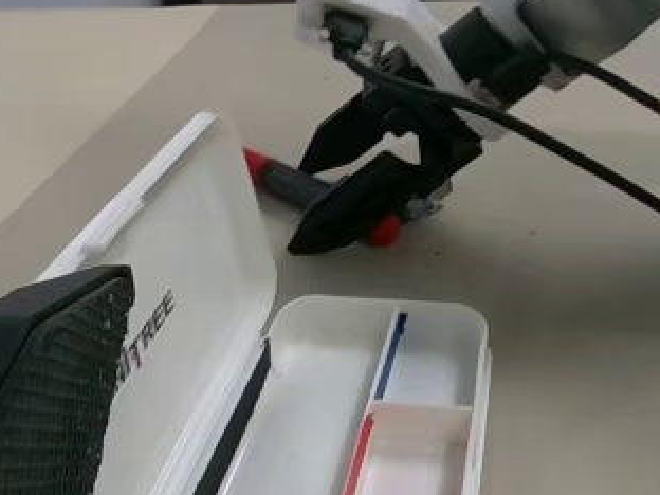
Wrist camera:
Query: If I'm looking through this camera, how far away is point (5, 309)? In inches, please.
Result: roughly 3.2 inches
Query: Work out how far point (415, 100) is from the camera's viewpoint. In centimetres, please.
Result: roughly 37.5 centimetres
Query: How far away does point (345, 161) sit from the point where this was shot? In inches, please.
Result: roughly 17.7 inches
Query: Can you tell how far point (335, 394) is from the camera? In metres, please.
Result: roughly 0.323 metres
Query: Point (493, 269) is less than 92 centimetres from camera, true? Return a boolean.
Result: true
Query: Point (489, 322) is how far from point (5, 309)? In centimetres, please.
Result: roughly 29.1 centimetres
